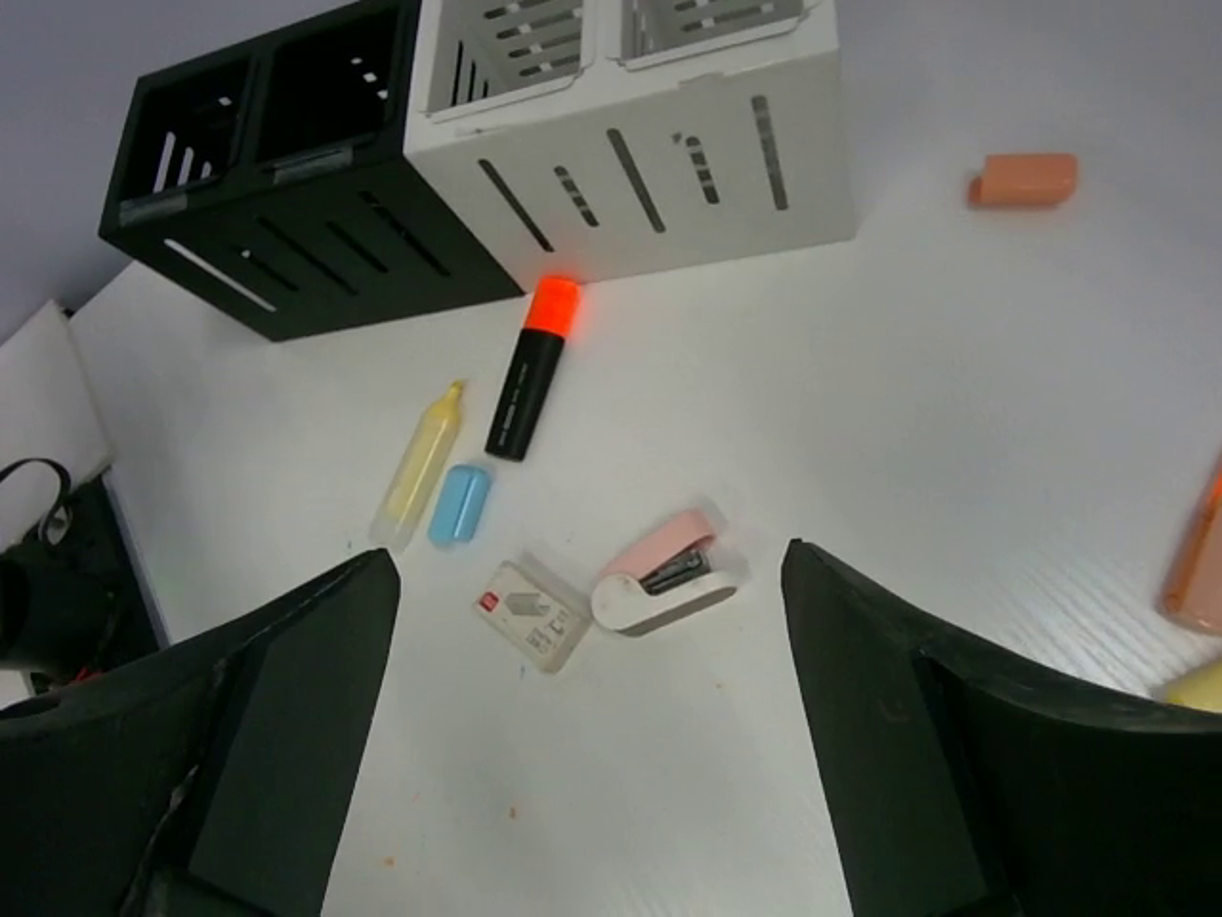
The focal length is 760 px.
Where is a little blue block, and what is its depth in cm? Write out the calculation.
Location: (459, 503)
Edge pixels: (448, 545), (472, 464)
Apparent span = √((472 - 448)² + (545 - 464)²) = 84 px
True span ≈ 4.4 cm
Depth = focal length · true span / apparent span = 760 · 4.4 / 84 = 39.8 cm
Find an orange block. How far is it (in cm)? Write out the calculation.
Location: (1020, 182)
Edge pixels: (1022, 153), (1022, 209)
Apparent span = 209 - 153 = 56 px
True span ≈ 2.5 cm
Depth = focal length · true span / apparent span = 760 · 2.5 / 56 = 33.9 cm
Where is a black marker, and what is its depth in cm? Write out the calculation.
Location: (531, 367)
Edge pixels: (502, 457), (564, 278)
Apparent span = √((564 - 502)² + (457 - 278)²) = 189 px
True span ≈ 10.6 cm
Depth = focal length · true span / apparent span = 760 · 10.6 / 189 = 42.6 cm
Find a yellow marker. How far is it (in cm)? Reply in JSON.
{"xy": [419, 459], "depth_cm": 42.1}
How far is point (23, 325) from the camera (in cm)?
60.5
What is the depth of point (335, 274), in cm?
42.4
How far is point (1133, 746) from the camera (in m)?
0.050
